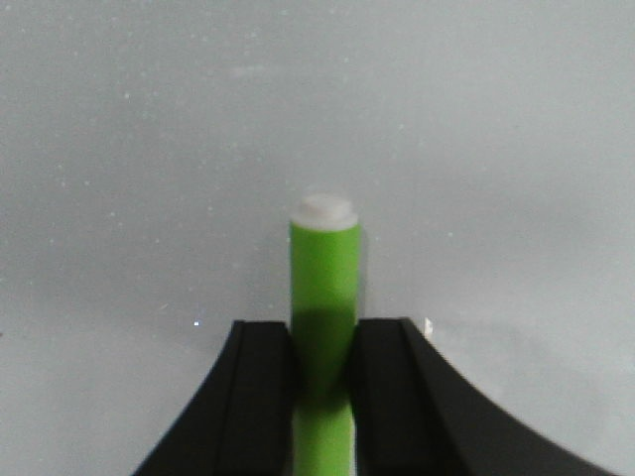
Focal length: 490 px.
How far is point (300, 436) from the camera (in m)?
0.115
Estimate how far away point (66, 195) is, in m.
0.116
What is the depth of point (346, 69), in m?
0.109
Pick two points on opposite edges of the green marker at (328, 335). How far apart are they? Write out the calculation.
Real size ≈ 1.3 cm
Edge pixels: (292, 335), (351, 335)
Size in pixels = 351 − 292 = 59 px
